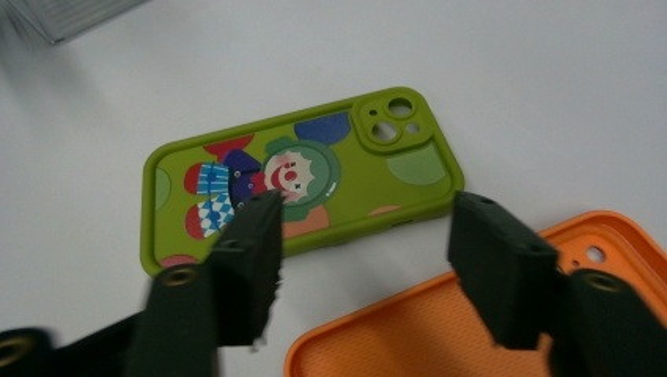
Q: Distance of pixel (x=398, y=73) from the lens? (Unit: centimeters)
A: 20.8 cm.
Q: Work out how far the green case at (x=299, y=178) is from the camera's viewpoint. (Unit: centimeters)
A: 16.5 cm.
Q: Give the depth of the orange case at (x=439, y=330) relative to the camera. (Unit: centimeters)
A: 13.6 cm.
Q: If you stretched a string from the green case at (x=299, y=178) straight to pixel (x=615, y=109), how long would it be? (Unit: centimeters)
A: 17.2 cm.
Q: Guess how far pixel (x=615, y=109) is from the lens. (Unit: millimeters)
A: 181 mm.
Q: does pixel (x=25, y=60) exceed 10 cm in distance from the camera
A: Yep.
